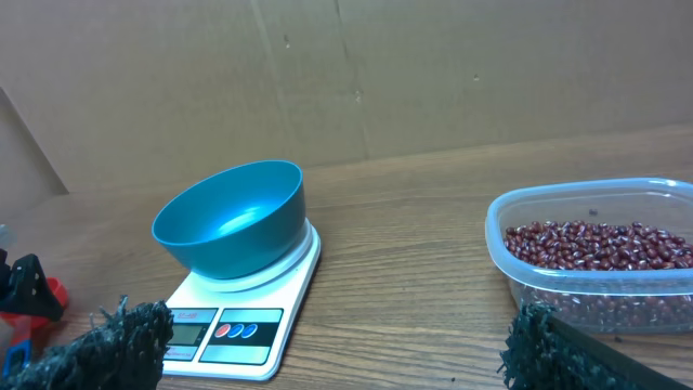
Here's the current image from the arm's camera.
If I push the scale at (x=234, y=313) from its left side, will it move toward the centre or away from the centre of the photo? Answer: Toward the centre.
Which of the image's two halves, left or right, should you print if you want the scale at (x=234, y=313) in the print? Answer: Left.
